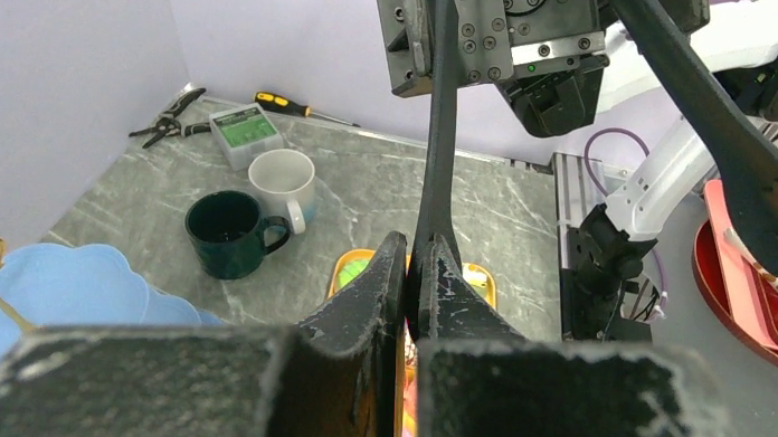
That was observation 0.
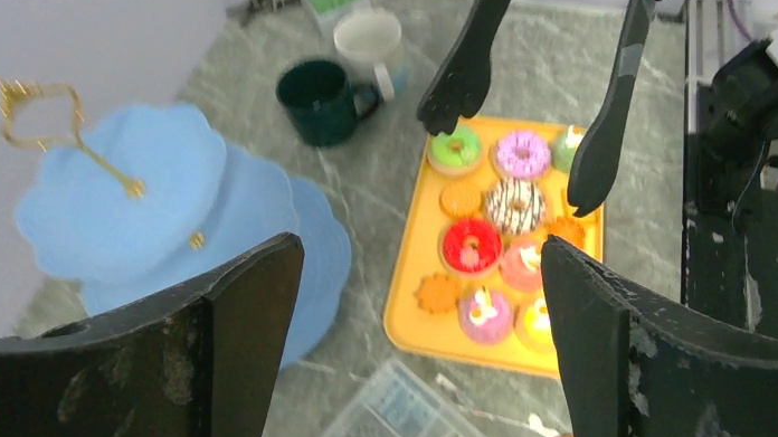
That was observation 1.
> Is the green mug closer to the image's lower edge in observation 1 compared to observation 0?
no
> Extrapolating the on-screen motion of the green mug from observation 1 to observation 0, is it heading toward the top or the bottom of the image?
the bottom
